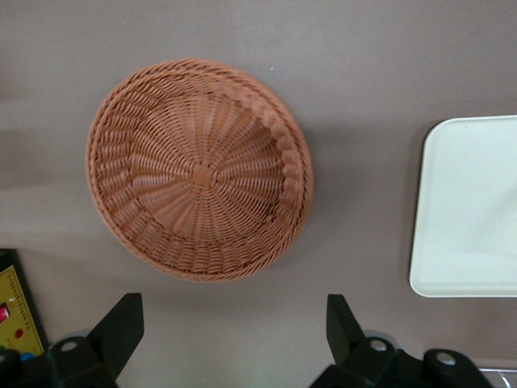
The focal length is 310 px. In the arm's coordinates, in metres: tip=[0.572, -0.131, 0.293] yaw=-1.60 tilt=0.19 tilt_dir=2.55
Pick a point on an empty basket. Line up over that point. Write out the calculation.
Empty basket: at (198, 178)
Where the gripper would land: (271, 171)
Offset right in the picture ≈ -0.102 m
Offset up in the picture ≈ -0.011 m
Picture right, in the arm's axes = (cos(yaw), sin(yaw)) = (cos(-1.60), sin(-1.60)) = (-0.029, -1.000)
Picture up, in the arm's axes = (-sin(yaw), cos(yaw)) = (1.000, -0.029)
Move = offset right × picture right + offset up × picture up = -0.102 × (-0.029, -1.000) + (-0.011) × (1.000, -0.029) = (-0.008, 0.102) m
New position = tip + move = (0.572, -0.131) + (-0.008, 0.102) = (0.564, -0.029) m
Distance to move = √((-0.008)² + 0.102²) = 0.102 m
Lined up before moving (within 0.02 m)? 0.102 ≥ 0.02, so no
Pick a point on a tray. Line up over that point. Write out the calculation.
Tray: at (468, 210)
Where the gripper would land: (271, 171)
Offset right in the picture ≈ 0.274 m
Offset up in the picture ≈ -0.054 m
Picture right, in the arm's axes = (cos(yaw), sin(yaw)) = (cos(-1.60), sin(-1.60)) = (-0.029, -1.000)
Picture up, in the arm's axes = (-sin(yaw), cos(yaw)) = (1.000, -0.029)
Move = offset right × picture right + offset up × picture up = 0.274 × (-0.029, -1.000) + (-0.054) × (1.000, -0.029) = (-0.062, -0.272) m
New position = tip + move = (0.572, -0.131) + (-0.062, -0.272) = (0.510, -0.403) m
Distance to move = √((-0.062)² + (-0.272)²) = 0.279 m
Lined up before moving (within 0.02 m)? 0.279 ≥ 0.02, so no
